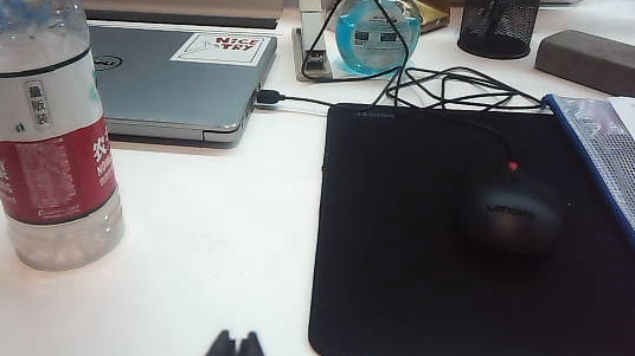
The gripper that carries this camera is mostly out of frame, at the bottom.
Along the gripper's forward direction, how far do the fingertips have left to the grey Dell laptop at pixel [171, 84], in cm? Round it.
roughly 39 cm
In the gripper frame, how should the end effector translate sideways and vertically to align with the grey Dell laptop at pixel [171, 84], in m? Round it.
0.11 m left, then 0.13 m down
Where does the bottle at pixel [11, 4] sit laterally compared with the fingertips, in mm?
121 mm left
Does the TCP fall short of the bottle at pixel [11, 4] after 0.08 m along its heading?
yes
